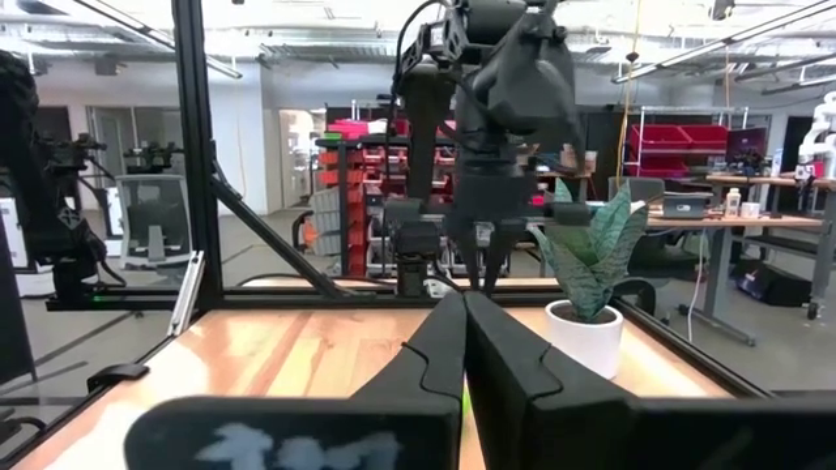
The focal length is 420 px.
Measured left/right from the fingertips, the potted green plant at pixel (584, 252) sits one hundred seventy-seven millimetres right.
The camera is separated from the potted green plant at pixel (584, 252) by four hundred eighty-two millimetres.
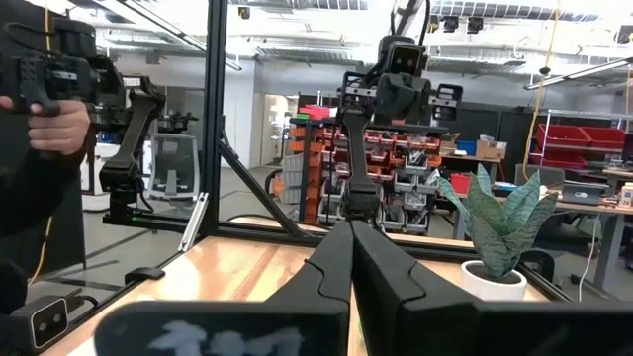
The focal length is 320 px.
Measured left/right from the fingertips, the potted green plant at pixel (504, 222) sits two hundred fifty-seven millimetres right.
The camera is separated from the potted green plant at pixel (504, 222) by four hundred fifty-five millimetres.
